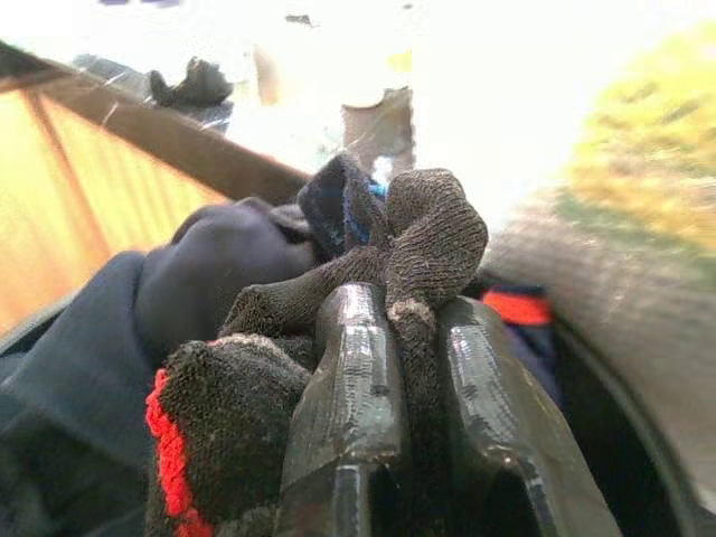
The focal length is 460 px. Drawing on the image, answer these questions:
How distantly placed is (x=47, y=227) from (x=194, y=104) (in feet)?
2.02

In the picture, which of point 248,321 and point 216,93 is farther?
point 216,93

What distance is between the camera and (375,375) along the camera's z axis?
0.216 ft

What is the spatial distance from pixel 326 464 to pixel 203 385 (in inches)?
1.08

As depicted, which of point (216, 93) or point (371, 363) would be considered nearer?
point (371, 363)

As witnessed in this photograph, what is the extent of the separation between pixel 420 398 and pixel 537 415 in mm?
18

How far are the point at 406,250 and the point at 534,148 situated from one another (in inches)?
4.73

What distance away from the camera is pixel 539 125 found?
7.15 inches

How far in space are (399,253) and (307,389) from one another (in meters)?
0.04

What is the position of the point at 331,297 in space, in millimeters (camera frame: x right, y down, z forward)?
(-6, 6, 97)

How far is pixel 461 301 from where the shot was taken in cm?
8.8

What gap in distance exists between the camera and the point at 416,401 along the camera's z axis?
7.2 centimetres

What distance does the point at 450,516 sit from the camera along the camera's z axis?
6.6cm

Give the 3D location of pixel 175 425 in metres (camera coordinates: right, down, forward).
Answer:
(-0.029, 0.025, 0.072)

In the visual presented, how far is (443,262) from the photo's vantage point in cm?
9.1

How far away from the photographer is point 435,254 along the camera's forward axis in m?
0.09

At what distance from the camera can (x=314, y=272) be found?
0.392 ft

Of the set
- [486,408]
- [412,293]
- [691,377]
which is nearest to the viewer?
[486,408]

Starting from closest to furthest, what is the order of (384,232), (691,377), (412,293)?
1. (412,293)
2. (384,232)
3. (691,377)

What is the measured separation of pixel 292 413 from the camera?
0.242 ft

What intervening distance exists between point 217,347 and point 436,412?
0.04 m

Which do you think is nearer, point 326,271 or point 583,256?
point 326,271

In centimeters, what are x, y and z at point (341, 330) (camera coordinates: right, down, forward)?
(-0.3, 1.1, 7.7)
